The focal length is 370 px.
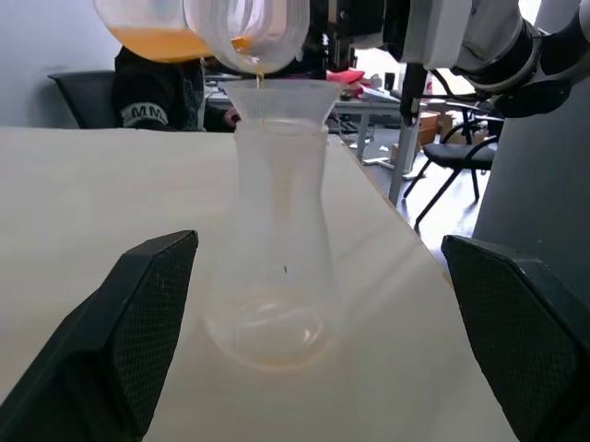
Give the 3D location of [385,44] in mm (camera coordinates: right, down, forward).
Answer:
(54, -103, 208)

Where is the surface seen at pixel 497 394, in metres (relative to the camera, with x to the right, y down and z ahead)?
(0.044, 0.037, 0.076)

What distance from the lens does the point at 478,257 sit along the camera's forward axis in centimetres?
8.3

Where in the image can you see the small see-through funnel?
[281,98]

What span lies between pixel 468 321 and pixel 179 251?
0.239ft

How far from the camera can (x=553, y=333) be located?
0.060 metres

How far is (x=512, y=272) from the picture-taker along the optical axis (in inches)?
2.81

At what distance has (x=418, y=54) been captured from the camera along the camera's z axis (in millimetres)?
208

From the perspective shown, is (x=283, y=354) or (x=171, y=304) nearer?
(x=171, y=304)

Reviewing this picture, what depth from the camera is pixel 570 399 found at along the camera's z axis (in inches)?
2.30

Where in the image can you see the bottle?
(271,244)

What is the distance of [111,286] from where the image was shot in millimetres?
66

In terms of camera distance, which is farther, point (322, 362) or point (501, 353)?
point (322, 362)

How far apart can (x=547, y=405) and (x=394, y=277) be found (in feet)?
0.827

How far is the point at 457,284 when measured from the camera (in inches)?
3.74

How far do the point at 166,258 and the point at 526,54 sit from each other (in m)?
0.339

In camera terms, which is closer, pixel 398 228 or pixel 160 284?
pixel 160 284

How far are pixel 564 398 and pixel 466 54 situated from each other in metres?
0.293

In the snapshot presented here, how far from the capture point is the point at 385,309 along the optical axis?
0.266 metres
